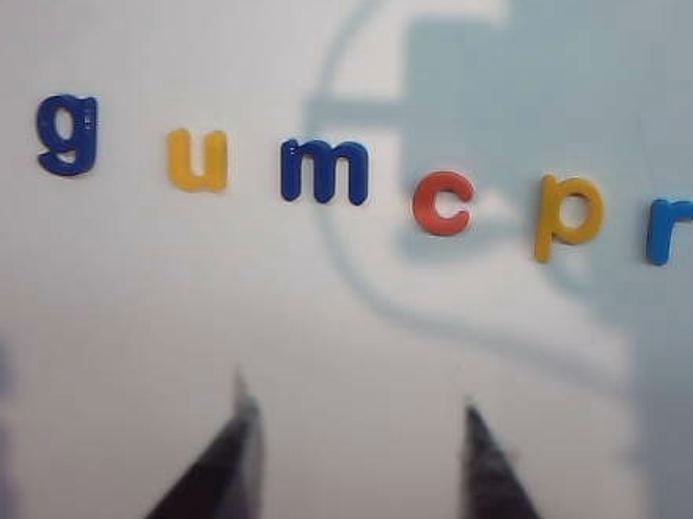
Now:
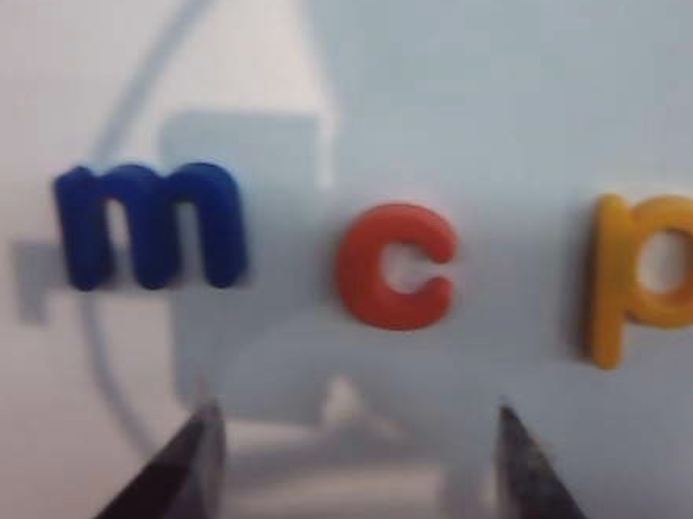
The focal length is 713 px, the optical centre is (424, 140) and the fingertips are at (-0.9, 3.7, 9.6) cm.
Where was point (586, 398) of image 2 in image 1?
[532, 280]
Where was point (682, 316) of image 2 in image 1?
[580, 238]
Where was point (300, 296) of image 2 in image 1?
[394, 214]
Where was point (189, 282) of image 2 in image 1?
[340, 201]
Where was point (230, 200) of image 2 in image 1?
[364, 163]
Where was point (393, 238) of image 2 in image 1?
[443, 188]
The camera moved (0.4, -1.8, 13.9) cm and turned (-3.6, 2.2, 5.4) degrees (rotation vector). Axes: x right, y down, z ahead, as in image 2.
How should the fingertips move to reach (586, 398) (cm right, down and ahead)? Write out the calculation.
Same point in image 1: (532, 280)
Lens distortion: small
Corrected for the turn = (532, 280) rotated by (3.6, -2.2, -5.4) degrees = (514, 224)
Disparity in y = 224 - 398 = -174 px
Pixels from centre = 224 - 140 = 84 px
Depth = (focal length * move down - pixels from centre * move ahead) / disparity = (713 * (-1.8) - 84 * 13.9) / (-174) = (-1283.4 - 1167.6) / (-174) = -2451 / (-174) = 14.1 cm
Right of the camera = (x - centre x) * depth / focal length = (586 - 424) * 14.1 / 713 = 3.2 cm
Down from the camera = (y - centre y) * depth / focal length = (398 - 140) * 14.1 / 713 = 5.1 cm
Offset = (right, down, depth) - fingertips = (3.2, 5.1, 14.1) - (-0.9, 3.7, 9.6) = (4.1, 1.4, 4.5) cm
If I closed now, would that point be between the fingertips? no
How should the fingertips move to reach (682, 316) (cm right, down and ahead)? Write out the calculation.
Same point in image 1: (580, 238)
Lens distortion: small
Corrected for the turn = (580, 238) rotated by (3.6, -2.2, -5.4) degrees = (557, 179)
Disparity in y = 179 - 316 = -137 px
Pixels from centre = 179 - 140 = 39 px
Depth = (focal length * move down - pixels from centre * move ahead) / disparity = (713 * (-1.8) - 39 * 13.9) / (-137) = (-1283.4 - 542.1) / (-137) = -1825.5 / (-137) = 13.3 cm
Right of the camera = (x - centre x) * depth / focal length = (682 - 424) * 13.3 / 713 = 4.8 cm
Down from the camera = (y - centre y) * depth / focal length = (316 - 140) * 13.3 / 713 = 3.3 cm
Offset = (right, down, depth) - fingertips = (4.8, 3.3, 13.3) - (-0.9, 3.7, 9.6) = (5.7, -0.4, 3.7) cm
If I closed now, would that point be between the fingertips? no
